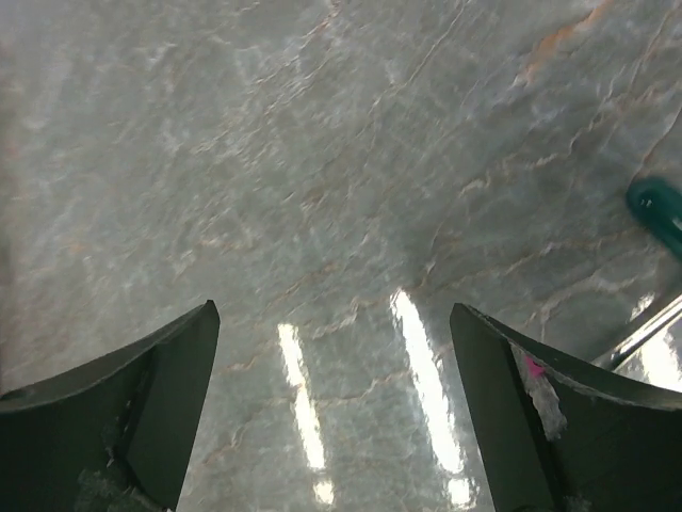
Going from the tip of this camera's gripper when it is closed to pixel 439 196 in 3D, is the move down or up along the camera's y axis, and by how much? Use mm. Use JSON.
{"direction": "up", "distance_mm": 50}

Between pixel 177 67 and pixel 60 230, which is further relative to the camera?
pixel 60 230

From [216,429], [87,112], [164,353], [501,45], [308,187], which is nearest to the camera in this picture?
[164,353]

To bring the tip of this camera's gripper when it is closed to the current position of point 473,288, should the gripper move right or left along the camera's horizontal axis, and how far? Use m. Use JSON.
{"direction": "right", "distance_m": 0.065}

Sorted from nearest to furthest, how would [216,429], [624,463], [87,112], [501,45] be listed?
[624,463] < [501,45] < [216,429] < [87,112]

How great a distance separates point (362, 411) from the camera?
0.740 ft

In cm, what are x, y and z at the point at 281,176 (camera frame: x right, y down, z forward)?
(-3.4, -4.9, 25.1)

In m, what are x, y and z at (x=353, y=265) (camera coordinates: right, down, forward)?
(0.008, 0.004, 0.227)

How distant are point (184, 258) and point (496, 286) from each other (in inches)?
8.28

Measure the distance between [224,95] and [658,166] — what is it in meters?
0.241

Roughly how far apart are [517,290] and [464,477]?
94 mm

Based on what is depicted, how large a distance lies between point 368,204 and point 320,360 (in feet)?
0.303

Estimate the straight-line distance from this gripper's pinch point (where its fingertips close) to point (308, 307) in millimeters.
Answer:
95

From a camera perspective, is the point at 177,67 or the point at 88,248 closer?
the point at 177,67

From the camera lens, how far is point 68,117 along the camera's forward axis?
372 millimetres

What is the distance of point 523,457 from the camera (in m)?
0.093

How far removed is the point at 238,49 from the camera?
26.7cm

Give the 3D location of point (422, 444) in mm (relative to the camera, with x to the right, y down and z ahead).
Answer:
(42, 94, 209)

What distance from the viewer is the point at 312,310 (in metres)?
0.241

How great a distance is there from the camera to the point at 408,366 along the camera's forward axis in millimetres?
212

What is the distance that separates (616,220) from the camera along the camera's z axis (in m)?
0.166

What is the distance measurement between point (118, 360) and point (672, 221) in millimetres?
182

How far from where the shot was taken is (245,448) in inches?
10.61

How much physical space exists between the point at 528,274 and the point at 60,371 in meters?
0.413

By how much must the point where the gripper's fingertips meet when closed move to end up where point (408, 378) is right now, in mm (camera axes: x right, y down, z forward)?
(37, 41, 63)

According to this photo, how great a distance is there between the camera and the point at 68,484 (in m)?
0.068
